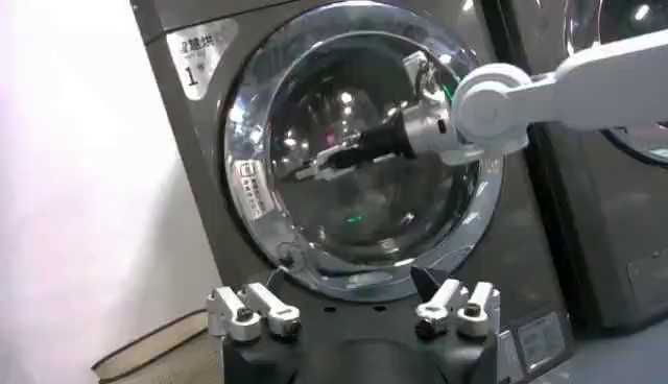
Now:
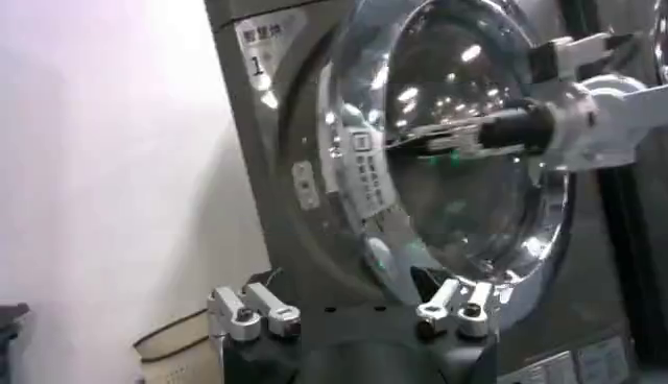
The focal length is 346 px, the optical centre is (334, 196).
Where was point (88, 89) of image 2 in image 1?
[29, 105]
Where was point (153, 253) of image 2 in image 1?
[111, 270]
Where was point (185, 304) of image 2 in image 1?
[148, 320]
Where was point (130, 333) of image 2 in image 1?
[88, 356]
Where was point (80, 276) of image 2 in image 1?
[31, 300]
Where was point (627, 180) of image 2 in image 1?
[553, 167]
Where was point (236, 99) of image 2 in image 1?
[172, 110]
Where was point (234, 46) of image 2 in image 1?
[167, 58]
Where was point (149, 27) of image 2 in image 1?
[93, 39]
